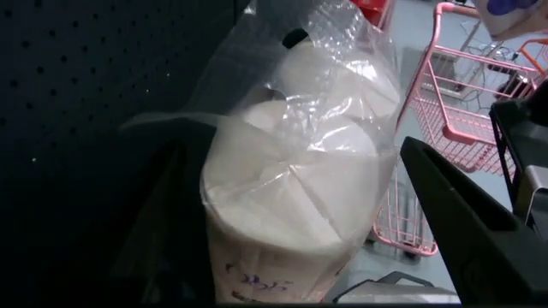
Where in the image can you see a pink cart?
(467,111)

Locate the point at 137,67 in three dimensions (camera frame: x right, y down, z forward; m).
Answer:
(-0.184, -0.129, 0.385)

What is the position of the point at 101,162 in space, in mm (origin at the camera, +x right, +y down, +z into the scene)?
(-210, 2, 348)

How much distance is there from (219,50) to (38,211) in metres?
0.395

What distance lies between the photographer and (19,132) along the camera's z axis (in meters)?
0.270

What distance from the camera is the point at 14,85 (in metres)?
0.258

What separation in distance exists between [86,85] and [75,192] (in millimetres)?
123

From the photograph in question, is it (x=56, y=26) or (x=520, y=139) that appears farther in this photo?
(x=520, y=139)

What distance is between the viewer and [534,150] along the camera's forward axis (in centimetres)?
54.6

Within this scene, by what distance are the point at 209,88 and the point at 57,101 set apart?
0.749 feet

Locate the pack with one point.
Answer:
(294,179)

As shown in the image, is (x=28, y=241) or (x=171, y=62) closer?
(x=28, y=241)

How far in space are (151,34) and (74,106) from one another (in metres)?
0.148

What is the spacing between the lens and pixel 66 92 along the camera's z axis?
303mm

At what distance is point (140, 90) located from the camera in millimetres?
403

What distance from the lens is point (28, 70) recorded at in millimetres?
263

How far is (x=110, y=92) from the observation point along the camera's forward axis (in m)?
0.358

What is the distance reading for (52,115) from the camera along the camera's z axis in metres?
0.296

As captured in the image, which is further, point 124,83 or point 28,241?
point 124,83
